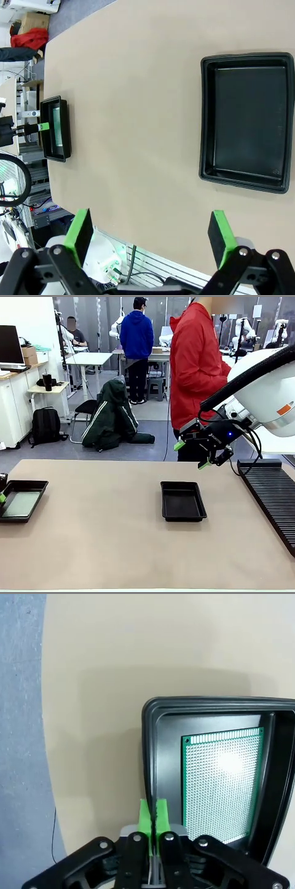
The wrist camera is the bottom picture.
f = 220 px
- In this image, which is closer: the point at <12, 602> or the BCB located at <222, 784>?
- The BCB located at <222, 784>
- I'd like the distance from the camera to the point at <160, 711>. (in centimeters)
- 11.7 centimeters
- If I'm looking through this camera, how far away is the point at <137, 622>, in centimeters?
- 14.5 centimeters
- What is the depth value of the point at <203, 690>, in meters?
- 0.170 meters
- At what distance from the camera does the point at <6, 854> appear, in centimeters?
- 105.6 centimeters
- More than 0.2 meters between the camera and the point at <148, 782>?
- Nope
